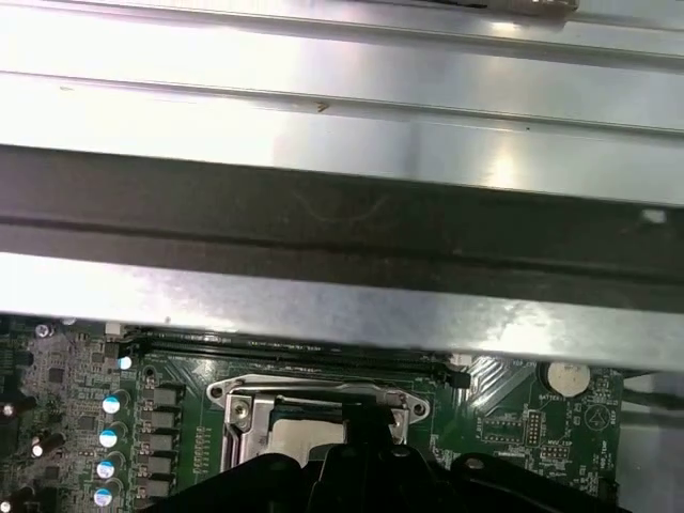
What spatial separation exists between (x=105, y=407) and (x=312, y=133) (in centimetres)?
16.7

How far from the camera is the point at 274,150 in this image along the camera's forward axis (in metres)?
0.226

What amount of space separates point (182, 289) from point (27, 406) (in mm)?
205

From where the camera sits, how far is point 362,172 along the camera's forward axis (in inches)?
8.89

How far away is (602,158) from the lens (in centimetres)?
22.7

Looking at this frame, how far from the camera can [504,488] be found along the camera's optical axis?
0.321ft

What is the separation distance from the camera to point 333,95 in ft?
0.741

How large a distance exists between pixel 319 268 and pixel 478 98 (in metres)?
0.214

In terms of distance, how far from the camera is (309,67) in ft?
0.739

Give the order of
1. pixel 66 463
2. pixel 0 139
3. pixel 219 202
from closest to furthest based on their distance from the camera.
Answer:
pixel 219 202 → pixel 66 463 → pixel 0 139

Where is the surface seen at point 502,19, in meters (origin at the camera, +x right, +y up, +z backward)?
(0.087, 0.131, -0.226)

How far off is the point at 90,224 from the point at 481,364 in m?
0.184

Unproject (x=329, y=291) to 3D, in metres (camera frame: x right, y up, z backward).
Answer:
(-0.001, -0.003, -0.048)

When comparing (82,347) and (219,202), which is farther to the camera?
(82,347)

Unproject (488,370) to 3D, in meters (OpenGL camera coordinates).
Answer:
(0.070, -0.052, -0.200)

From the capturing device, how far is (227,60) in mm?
224

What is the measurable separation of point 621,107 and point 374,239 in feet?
0.806

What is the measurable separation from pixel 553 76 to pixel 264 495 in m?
0.241

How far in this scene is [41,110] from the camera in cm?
22.3

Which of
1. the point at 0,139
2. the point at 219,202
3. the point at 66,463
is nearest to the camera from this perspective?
the point at 219,202

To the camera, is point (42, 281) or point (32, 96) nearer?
point (42, 281)

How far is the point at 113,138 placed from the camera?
0.734ft

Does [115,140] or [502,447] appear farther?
[115,140]
